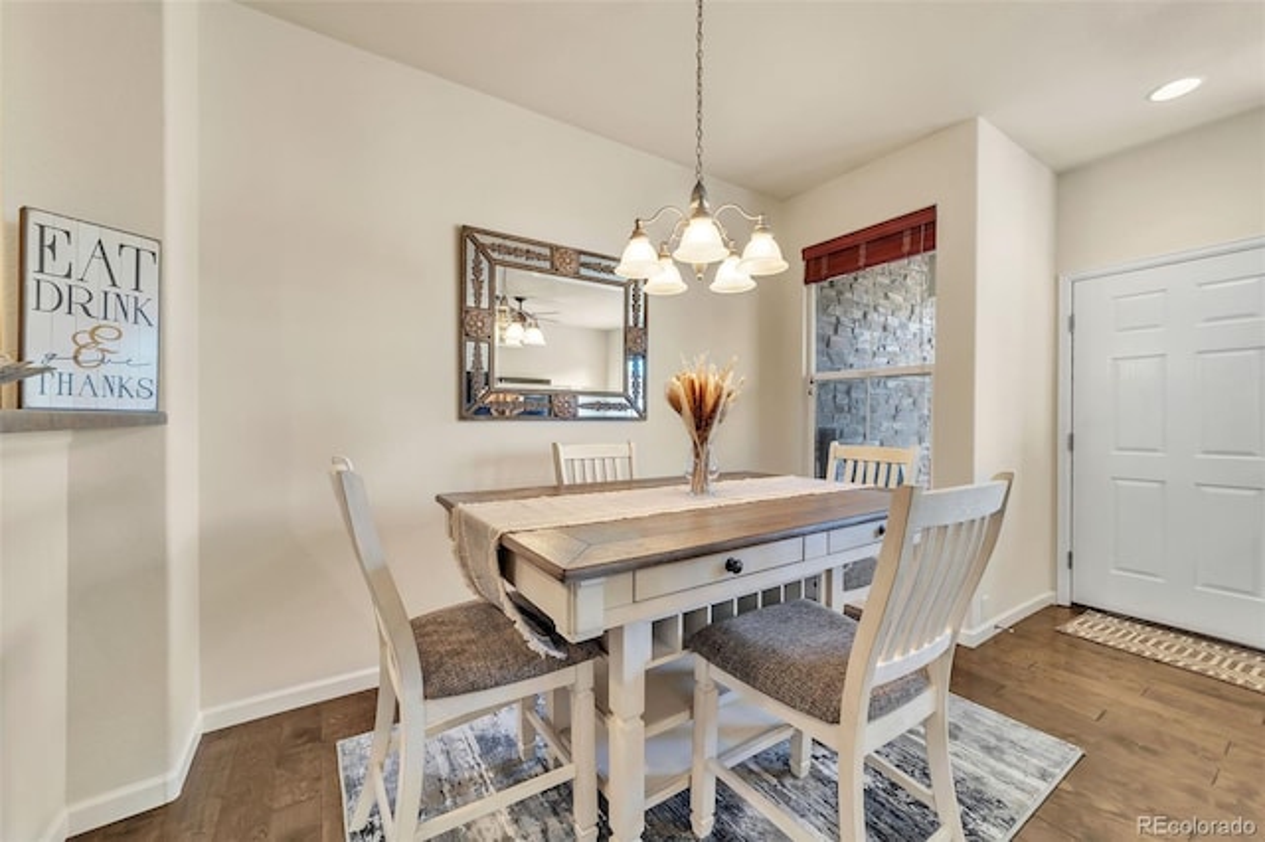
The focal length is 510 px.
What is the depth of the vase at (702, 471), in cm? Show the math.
Opposite edges: (707, 441), (706, 494)
Actual size ~ 19.5 cm
Size in pixels = sqrt((707 - 706)**2 + (494 - 441)**2) = 53 px
Distance from the camera = focal length * actual size / size in pixels = 510 * 19.5 / 53 = 187.6 cm
